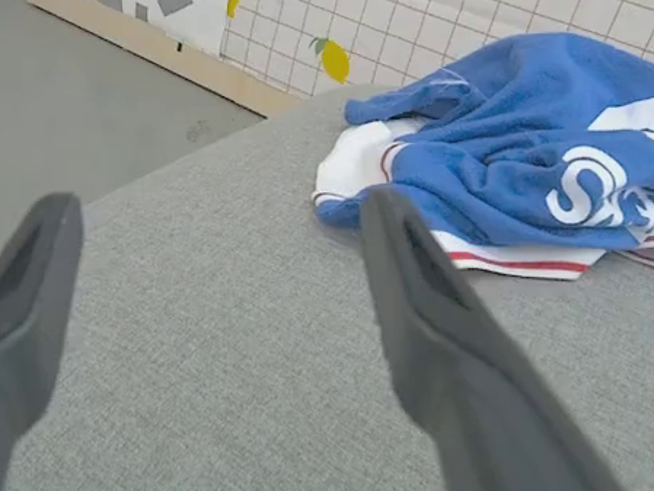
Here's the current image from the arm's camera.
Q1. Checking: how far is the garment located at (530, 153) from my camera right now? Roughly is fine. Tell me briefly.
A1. The garment located at (530, 153) sits about 38 centimetres away.

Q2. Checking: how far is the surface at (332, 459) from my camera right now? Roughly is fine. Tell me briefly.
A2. The surface at (332, 459) sits about 28 centimetres away.

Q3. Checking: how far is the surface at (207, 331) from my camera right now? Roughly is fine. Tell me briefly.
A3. The surface at (207, 331) sits about 31 centimetres away.

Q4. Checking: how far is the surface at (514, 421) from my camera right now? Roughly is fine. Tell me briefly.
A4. The surface at (514, 421) sits about 7 centimetres away.

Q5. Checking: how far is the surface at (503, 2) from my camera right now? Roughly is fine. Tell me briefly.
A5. The surface at (503, 2) sits about 104 centimetres away.

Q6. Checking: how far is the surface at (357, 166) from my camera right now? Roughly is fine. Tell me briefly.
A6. The surface at (357, 166) sits about 42 centimetres away.

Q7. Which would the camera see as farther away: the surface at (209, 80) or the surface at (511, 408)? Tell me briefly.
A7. The surface at (209, 80).

